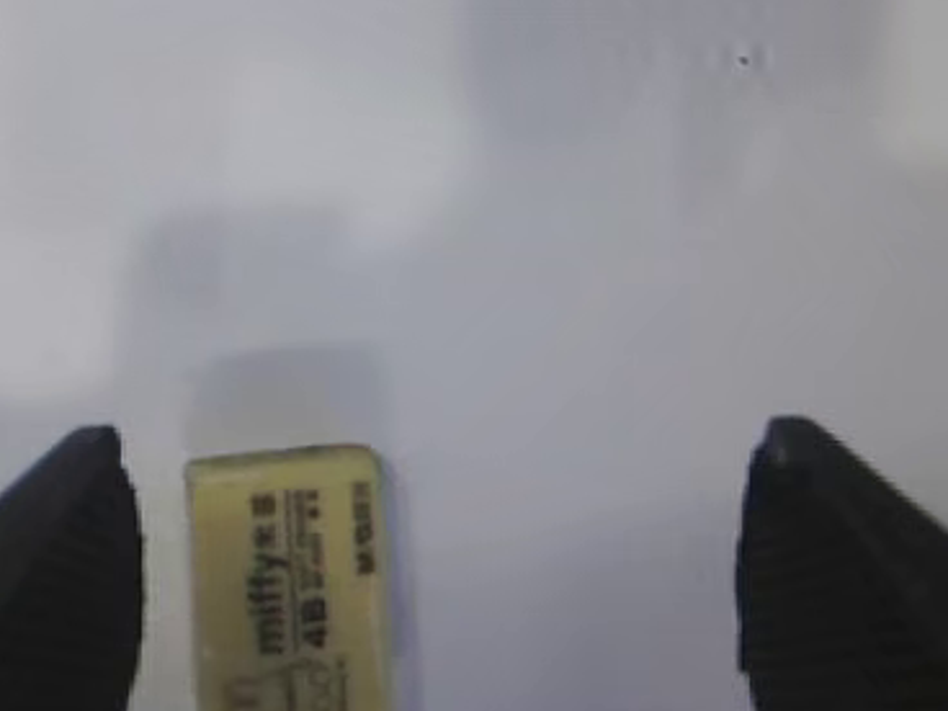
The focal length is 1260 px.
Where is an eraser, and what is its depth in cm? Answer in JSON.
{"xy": [289, 596], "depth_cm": 14.3}
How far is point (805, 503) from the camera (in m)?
0.100
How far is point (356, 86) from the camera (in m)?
0.160
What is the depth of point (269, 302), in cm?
15.7
